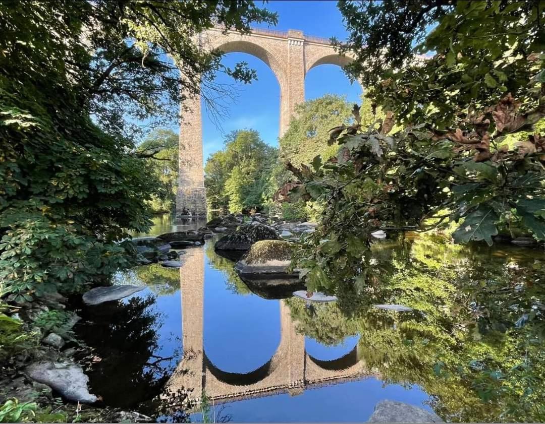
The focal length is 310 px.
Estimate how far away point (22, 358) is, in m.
2.83
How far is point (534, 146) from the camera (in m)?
1.44
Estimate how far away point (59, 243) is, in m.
2.95
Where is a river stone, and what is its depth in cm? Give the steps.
Pixel: (62, 380)
Edges: (31, 364), (96, 397)
Size in the image = √((96 − 31)² + (397 − 364)²) = 73 px
True size ≈ 65.8 cm
Distance = focal length × true size ÷ size in the image = 310 × 65.8 ÷ 73 = 279.4 cm
